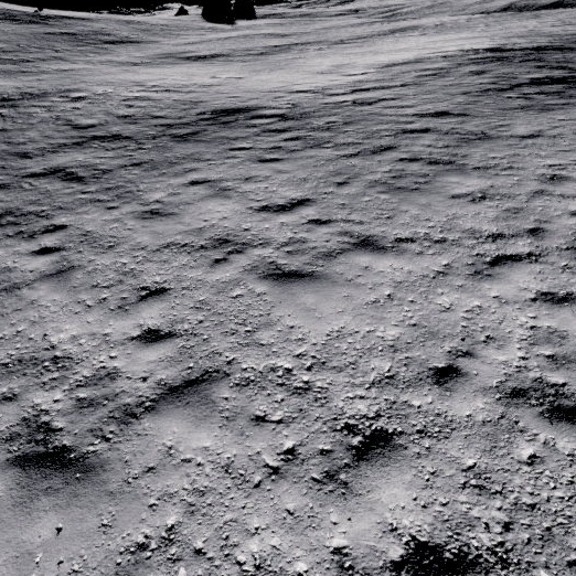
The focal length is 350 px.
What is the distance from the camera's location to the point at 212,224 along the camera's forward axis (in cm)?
767

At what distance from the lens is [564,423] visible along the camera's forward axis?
12.7 feet

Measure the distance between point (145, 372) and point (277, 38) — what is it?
1954 inches

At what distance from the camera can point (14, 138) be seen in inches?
543

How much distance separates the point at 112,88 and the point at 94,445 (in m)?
23.6

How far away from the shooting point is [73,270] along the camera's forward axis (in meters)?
6.55

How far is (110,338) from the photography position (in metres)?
5.09

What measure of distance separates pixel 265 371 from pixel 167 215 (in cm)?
524

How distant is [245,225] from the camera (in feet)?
24.7

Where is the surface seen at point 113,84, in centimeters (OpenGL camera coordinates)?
(-1133, 1314, -2206)

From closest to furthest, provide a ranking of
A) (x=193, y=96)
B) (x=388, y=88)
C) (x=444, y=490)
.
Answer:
1. (x=444, y=490)
2. (x=388, y=88)
3. (x=193, y=96)

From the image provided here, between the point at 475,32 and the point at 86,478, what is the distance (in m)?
40.9

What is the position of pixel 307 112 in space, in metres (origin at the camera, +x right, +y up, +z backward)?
(0.75, 7.26, -14.68)

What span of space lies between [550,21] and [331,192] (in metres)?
39.2

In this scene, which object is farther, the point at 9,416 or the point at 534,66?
the point at 534,66

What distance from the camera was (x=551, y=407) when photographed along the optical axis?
400cm

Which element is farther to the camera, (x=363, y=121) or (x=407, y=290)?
(x=363, y=121)

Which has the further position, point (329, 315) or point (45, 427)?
point (329, 315)

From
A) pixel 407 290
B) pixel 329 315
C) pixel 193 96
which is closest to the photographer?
pixel 329 315

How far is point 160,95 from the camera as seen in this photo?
1903 cm

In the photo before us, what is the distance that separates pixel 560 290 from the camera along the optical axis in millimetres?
5478

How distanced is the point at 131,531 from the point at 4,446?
6.47 ft

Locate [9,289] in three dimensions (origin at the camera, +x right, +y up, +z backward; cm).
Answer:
(-517, -3, -618)
